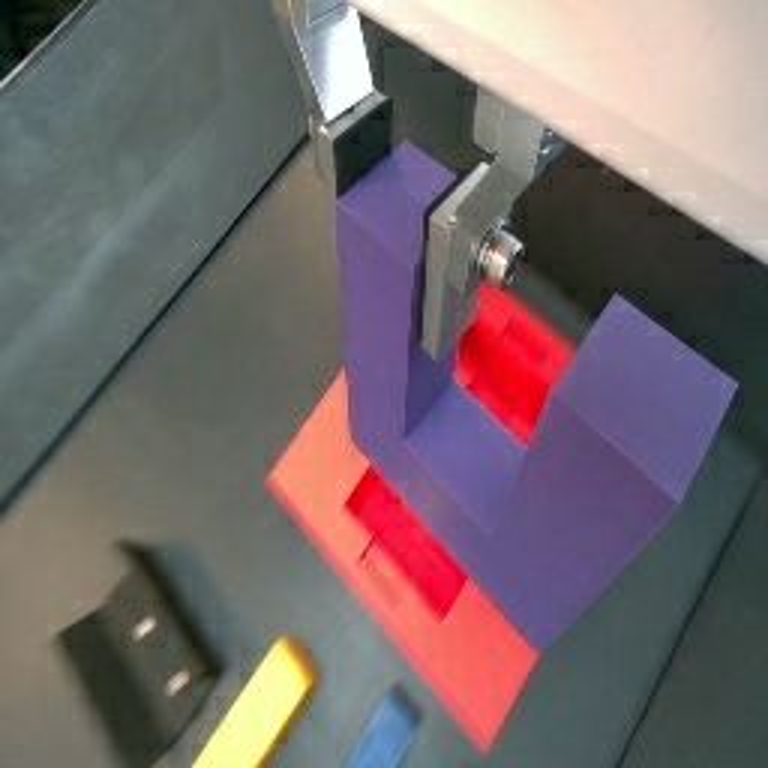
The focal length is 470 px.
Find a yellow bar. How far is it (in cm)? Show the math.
Pixel: (280, 685)
Edges: (239, 701), (284, 731)
Size in the image = √((284 - 239)² + (731 - 701)²) = 54 px
Real size ≈ 4.0 cm
Distance from the camera = focal length × real size / size in the image = 470 × 4.0 / 54 = 34.8 cm
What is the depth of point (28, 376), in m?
0.478
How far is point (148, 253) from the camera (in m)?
0.512
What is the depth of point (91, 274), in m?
0.492
